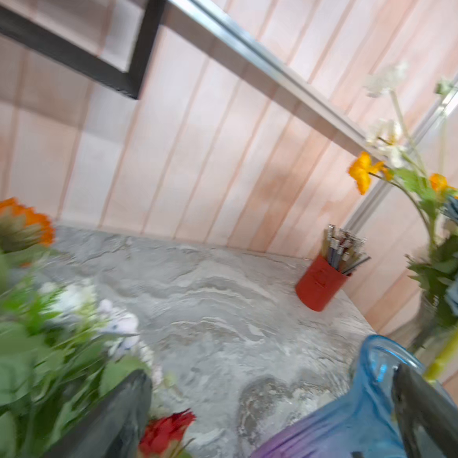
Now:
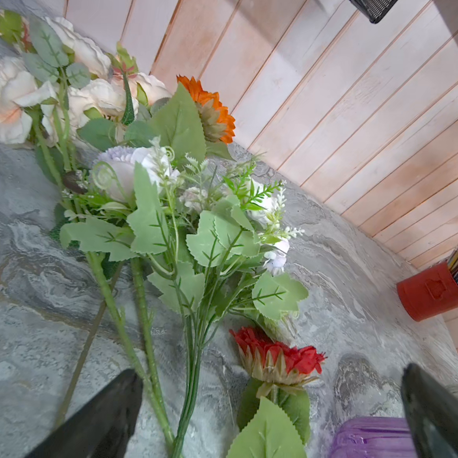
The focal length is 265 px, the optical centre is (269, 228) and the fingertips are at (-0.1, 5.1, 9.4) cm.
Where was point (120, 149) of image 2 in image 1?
out of view
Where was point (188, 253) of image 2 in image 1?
out of view
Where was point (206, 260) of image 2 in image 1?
[6, 396]
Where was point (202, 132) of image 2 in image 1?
out of view
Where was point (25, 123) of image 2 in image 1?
out of view
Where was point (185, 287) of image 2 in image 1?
out of view
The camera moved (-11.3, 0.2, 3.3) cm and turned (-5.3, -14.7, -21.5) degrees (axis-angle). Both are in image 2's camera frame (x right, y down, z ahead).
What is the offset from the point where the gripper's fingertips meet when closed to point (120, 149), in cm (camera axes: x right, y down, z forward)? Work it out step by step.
Match in image 1: out of view, so can't triangulate
Depth by eye: about 19.9 cm
Right of the camera: about -11.1 cm
Down from the camera: about -5.6 cm
From the fingertips = (right, down, depth) - fingertips = (-11.1, -5.6, 19.9) - (-0.1, 5.1, 9.4) = (-11.0, -10.7, 10.5) cm
Between the fingers? no
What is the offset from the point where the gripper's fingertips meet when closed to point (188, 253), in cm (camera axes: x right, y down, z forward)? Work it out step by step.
Match in image 1: out of view, so can't triangulate
Depth by eye: about 22.0 cm
Right of the camera: about -6.7 cm
Down from the camera: about 1.9 cm
From the fingertips = (right, down, depth) - fingertips = (-6.7, 1.9, 22.0) - (-0.1, 5.1, 9.4) = (-6.6, -3.2, 12.6) cm
Between the fingers? no
